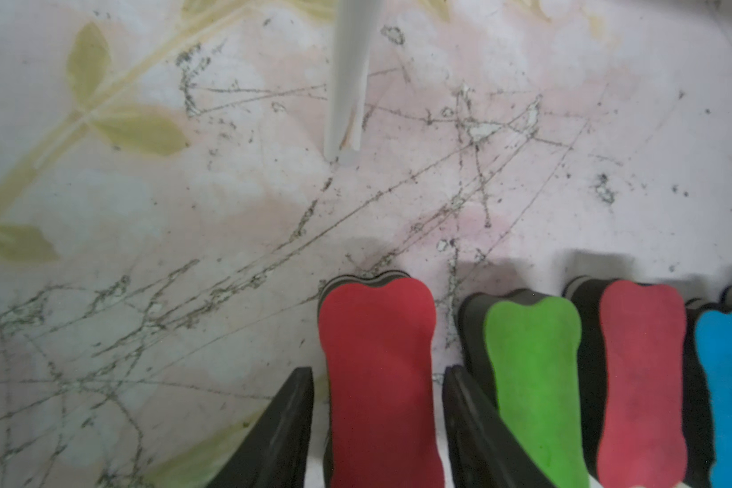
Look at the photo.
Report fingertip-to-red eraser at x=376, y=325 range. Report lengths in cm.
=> It measures 1.9 cm.
